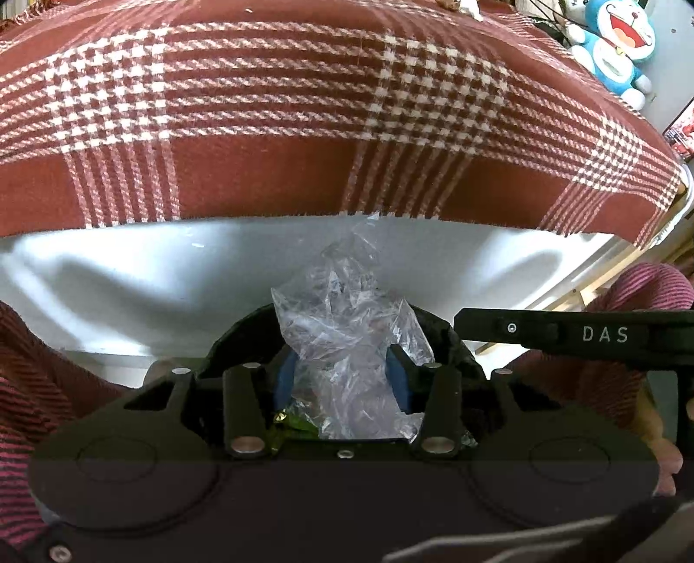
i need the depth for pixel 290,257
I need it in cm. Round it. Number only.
37
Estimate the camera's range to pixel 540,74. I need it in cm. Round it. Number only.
17
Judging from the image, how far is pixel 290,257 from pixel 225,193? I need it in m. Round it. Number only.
0.17
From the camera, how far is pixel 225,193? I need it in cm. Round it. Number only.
21
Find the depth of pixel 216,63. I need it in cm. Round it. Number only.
14
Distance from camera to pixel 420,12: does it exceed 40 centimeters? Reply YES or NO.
NO
